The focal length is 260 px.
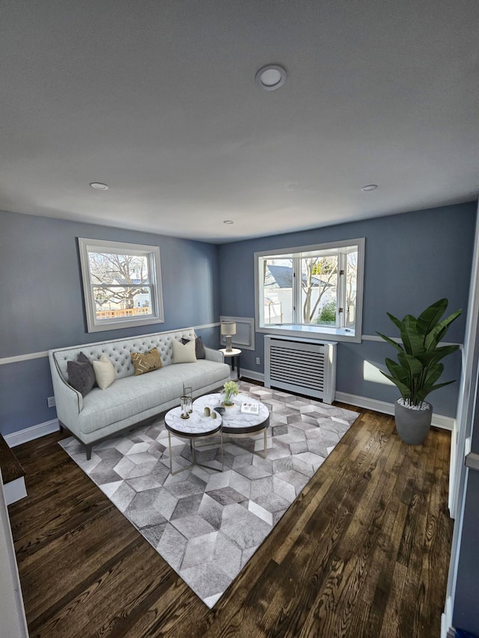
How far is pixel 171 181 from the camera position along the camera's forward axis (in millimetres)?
2090

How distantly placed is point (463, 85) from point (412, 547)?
8.35 ft

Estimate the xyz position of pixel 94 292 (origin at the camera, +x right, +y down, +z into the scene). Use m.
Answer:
(-1.95, -0.36, 3.55)

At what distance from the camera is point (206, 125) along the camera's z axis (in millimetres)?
1378

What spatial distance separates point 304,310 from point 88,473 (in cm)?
361

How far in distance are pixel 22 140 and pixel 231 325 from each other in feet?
11.5

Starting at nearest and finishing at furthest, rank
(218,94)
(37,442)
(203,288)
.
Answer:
(218,94), (37,442), (203,288)

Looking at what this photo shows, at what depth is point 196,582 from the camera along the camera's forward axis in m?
1.51

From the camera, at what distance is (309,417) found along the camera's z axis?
132 inches

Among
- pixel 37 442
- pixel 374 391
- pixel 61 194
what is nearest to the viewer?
pixel 61 194

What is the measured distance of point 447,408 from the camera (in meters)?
3.05

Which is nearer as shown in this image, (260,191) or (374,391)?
(260,191)

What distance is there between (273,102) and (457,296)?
2890mm

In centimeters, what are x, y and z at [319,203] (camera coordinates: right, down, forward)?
(82, -118, 269)

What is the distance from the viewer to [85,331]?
11.3 feet

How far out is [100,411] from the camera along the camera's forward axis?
2650mm

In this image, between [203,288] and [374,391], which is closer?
[374,391]

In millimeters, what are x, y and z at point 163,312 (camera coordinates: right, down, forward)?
(-1225, -109, 4258)

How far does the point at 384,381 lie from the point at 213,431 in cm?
243

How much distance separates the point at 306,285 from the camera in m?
4.39

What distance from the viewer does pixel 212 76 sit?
1057 millimetres

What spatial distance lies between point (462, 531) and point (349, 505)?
3.23ft

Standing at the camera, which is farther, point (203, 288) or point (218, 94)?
point (203, 288)
